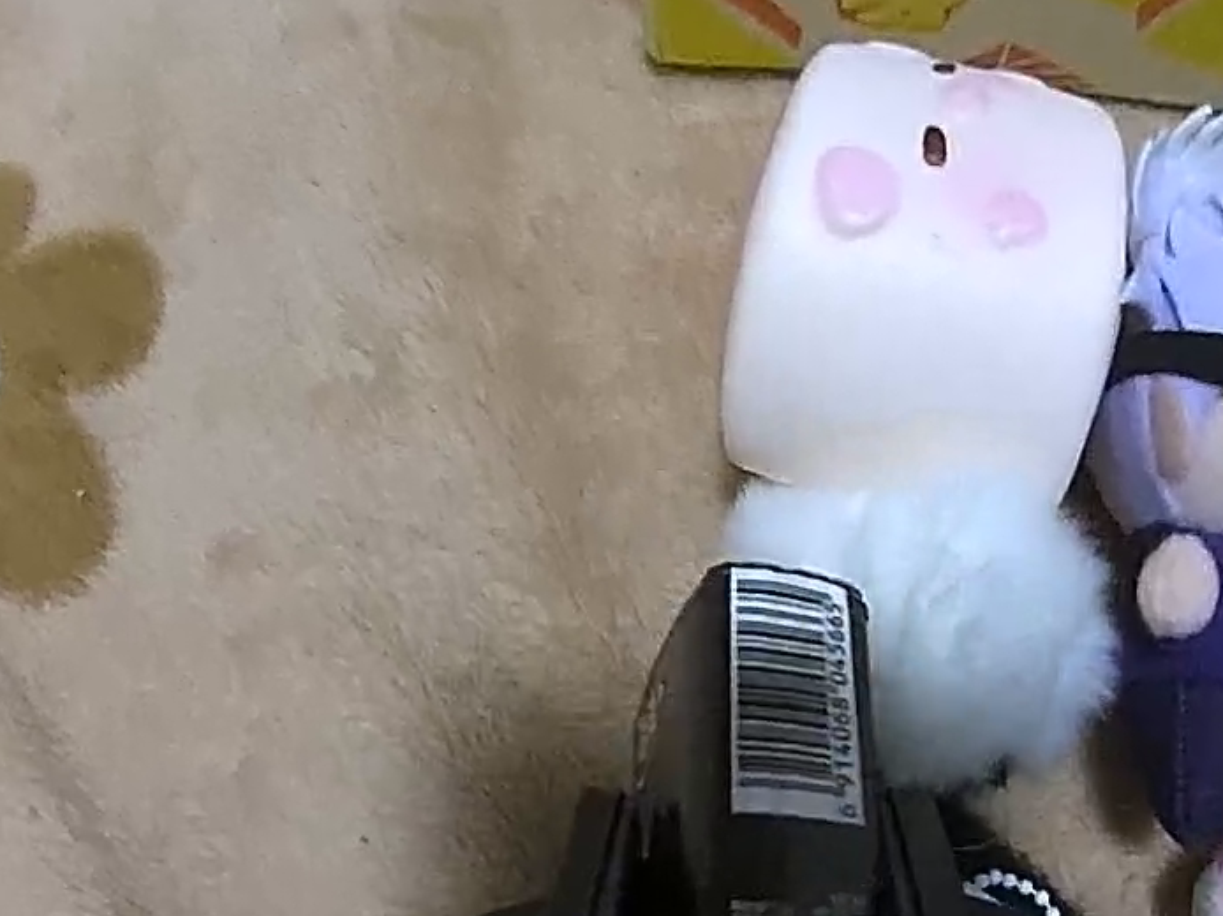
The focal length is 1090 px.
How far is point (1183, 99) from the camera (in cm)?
20.9
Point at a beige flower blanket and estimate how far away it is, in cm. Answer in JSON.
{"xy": [103, 97], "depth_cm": 20.2}
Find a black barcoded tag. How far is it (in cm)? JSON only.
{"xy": [772, 696], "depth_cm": 11.1}
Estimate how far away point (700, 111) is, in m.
0.21
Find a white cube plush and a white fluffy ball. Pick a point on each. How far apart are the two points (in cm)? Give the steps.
White cube plush: at (913, 291), depth ≈ 13.5 cm
White fluffy ball: at (966, 608), depth ≈ 13.7 cm
Gap across the image ≈ 4.1 cm
Depth gap = 13.7 - 13.5 = 0.2 cm
Total distance = √(gap across the image² + depth gap²) = √(4.1² + 0.2²) = 4.1 cm
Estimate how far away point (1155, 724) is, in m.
0.15
